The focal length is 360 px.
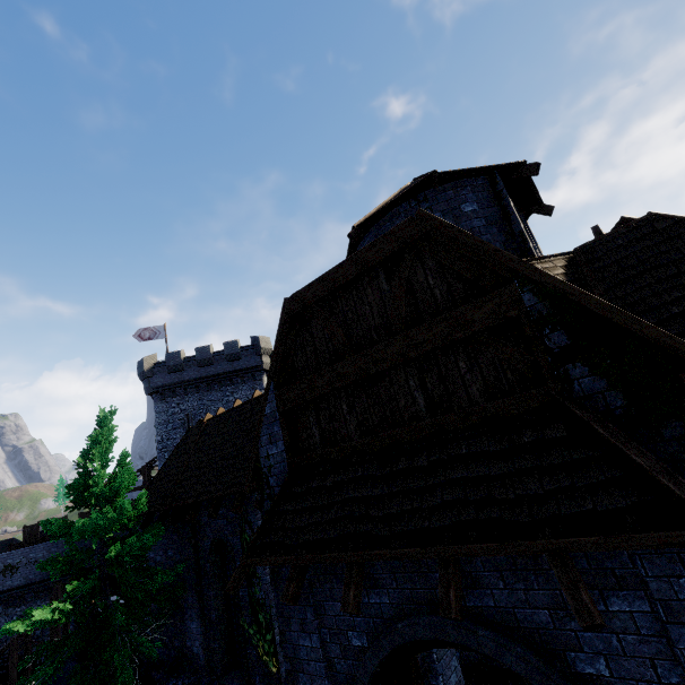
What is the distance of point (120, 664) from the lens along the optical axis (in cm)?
929

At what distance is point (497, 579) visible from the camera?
4.21m

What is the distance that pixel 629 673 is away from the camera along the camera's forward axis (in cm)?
344

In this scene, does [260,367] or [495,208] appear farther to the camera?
[260,367]

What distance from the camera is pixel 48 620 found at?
9813 millimetres

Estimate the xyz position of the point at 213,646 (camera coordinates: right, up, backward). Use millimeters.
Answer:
(-4272, -9976, -11980)

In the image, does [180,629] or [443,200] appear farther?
[180,629]

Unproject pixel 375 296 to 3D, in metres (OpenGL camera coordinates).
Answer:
(0.52, 0.74, -5.70)

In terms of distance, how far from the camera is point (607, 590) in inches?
142

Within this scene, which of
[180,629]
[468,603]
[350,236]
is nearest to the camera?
[468,603]

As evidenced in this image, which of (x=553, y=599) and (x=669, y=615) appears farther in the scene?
(x=553, y=599)

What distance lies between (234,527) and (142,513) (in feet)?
17.6

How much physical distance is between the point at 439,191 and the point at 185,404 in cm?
2945

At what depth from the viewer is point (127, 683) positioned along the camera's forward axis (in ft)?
32.0

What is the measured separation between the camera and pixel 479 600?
4301 mm

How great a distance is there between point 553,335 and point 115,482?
42.7 ft

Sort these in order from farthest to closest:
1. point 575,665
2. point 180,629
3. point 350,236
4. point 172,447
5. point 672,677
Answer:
point 172,447 > point 180,629 > point 350,236 > point 575,665 > point 672,677

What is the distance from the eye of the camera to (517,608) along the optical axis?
4.06 m

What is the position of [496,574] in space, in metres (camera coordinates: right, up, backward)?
(1.78, -2.67, -4.22)

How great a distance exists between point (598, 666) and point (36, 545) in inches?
1521

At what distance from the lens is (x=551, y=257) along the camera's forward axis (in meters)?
7.91

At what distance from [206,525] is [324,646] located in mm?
8776

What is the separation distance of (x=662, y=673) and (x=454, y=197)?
28.3 ft
